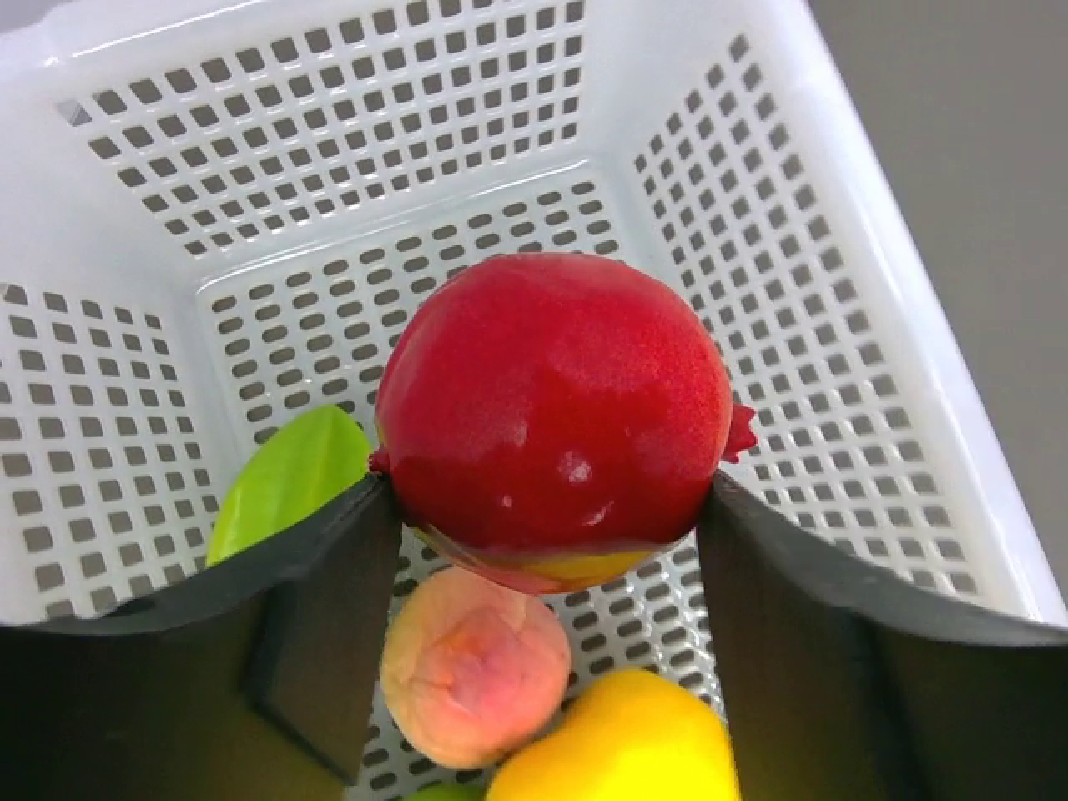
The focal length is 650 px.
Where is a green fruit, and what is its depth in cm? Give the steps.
Location: (317, 454)
Opposite edges: (213, 529), (359, 426)
Apparent size = sqrt((359 - 213)**2 + (529 - 426)**2) = 179 px
Actual size ~ 5.9 cm
Depth = focal length * actual size / apparent size = 650 * 5.9 / 179 = 21.4 cm
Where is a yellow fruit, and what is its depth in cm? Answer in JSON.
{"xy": [636, 738], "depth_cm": 20.2}
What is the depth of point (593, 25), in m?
0.22
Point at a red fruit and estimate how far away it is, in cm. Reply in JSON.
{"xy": [554, 413], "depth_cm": 11.5}
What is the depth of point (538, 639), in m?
0.21
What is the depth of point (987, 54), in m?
0.31
